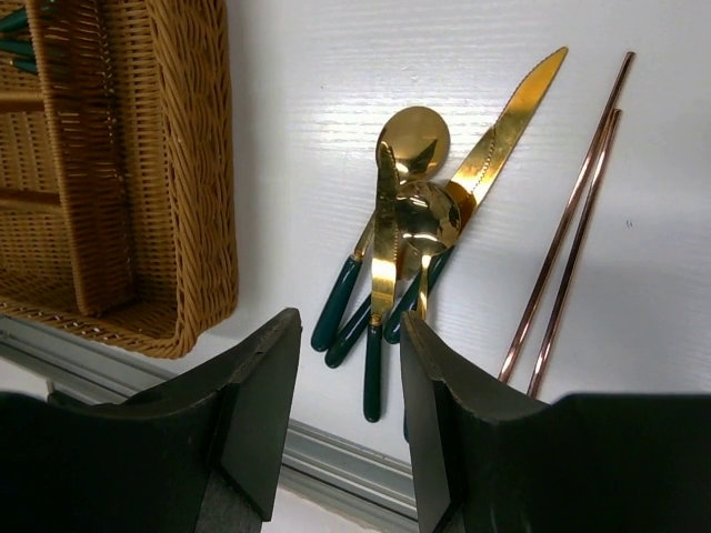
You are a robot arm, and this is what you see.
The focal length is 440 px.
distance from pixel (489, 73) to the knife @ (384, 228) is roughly 0.104 m
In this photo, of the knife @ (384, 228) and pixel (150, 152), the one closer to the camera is the knife @ (384, 228).
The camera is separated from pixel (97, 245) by 0.353 m.
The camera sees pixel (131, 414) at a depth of 0.060 m.
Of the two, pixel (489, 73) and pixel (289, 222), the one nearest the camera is pixel (489, 73).
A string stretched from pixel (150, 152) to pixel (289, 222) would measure 0.139 m.
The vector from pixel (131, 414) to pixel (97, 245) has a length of 0.348 m.
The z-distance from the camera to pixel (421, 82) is 0.252 m.
